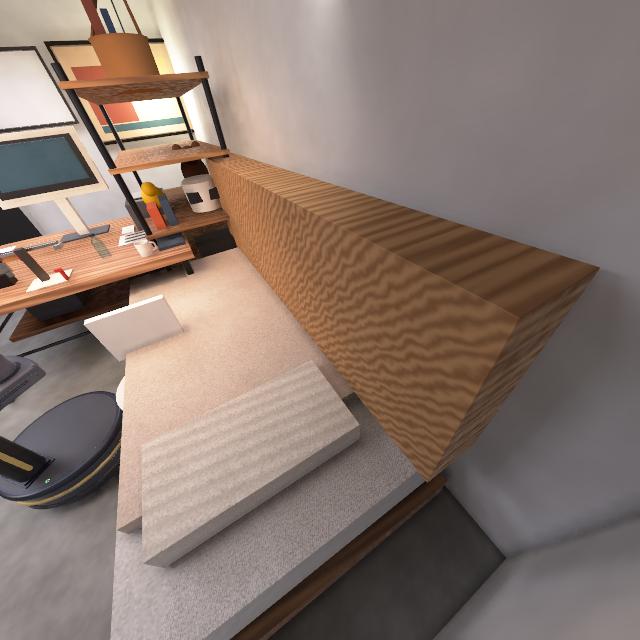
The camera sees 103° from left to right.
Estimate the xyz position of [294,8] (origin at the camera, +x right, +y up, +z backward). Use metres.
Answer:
(-0.089, 1.084, -0.874)

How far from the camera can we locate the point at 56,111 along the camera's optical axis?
2819mm

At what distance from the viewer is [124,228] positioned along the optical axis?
2307mm

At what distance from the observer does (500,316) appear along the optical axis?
37.2cm

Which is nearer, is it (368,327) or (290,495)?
(368,327)

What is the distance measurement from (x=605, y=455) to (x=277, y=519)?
899mm

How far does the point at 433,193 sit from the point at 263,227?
88.4 centimetres

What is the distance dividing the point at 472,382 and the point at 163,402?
121.7 centimetres

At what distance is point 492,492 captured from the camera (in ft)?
3.15

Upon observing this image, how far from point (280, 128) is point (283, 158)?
5.39 inches

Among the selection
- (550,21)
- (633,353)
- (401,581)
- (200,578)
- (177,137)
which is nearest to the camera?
(550,21)

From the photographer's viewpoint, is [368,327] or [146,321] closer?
[368,327]

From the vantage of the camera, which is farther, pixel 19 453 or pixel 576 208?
pixel 19 453

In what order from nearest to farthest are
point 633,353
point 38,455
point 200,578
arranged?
point 633,353 → point 200,578 → point 38,455

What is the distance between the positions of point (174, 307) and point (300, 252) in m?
1.16

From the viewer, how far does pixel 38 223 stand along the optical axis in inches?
126.51

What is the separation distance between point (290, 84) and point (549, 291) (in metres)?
1.27

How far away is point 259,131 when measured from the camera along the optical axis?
1.55 meters

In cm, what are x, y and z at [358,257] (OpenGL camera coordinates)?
(9.8, 16.0, -64.2)

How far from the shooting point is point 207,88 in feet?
5.35

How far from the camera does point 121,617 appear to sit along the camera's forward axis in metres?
0.70

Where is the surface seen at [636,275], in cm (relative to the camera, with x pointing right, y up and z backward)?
(53.1, 7.5, -42.1)

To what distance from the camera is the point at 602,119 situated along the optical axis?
1.275ft
